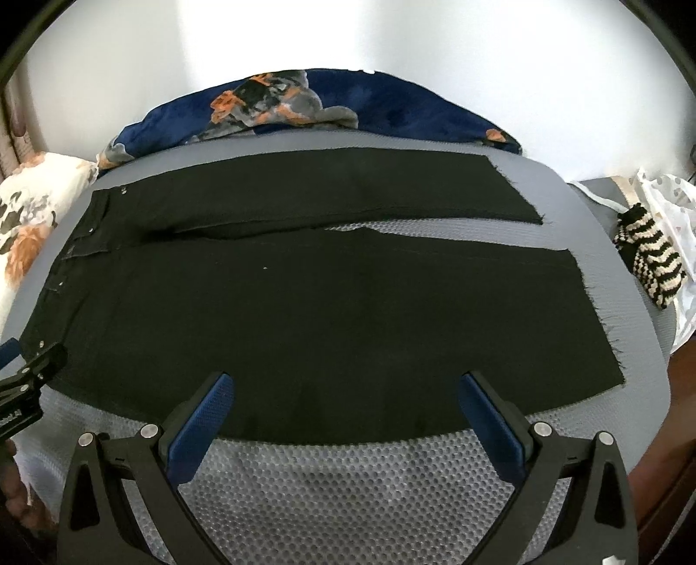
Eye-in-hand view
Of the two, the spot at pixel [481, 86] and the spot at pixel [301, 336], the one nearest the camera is the spot at pixel [301, 336].
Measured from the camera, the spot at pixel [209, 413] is 8 cm away.
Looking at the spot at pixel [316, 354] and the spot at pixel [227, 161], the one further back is the spot at pixel [227, 161].
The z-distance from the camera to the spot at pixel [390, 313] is 21 cm.
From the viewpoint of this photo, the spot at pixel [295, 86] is 37 cm away.
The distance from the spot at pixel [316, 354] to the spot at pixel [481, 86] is 61 cm.
